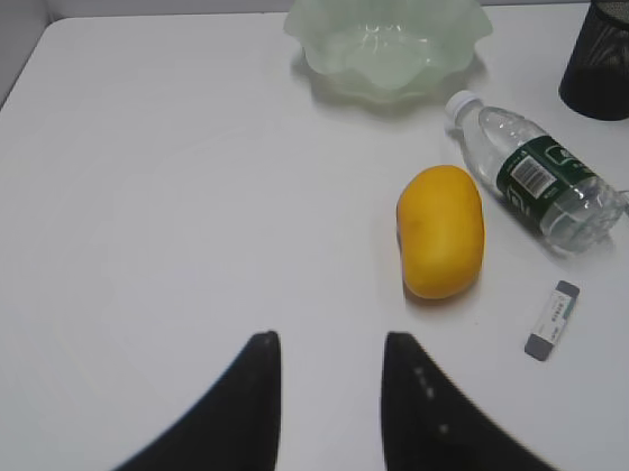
Q: Between the surface at (154, 384) and the surface at (21, 135), which is at greater depth?
A: That would be the surface at (21, 135).
Q: Give me the range from the camera to the surface at (611, 21).
A: It's roughly 0.476 meters from the lens.
Q: distance camera the surface at (589, 459)
A: 0.339 meters, roughly.
Q: Order the surface at (514, 405) and the surface at (320, 150) by distance to the camera: which is closest?
A: The closer one is the surface at (514, 405).
Q: What's the camera's distance to the surface at (42, 117)?
A: 0.557 meters.
Q: distance the surface at (589, 459) and the surface at (320, 150)
A: It's about 0.323 meters.
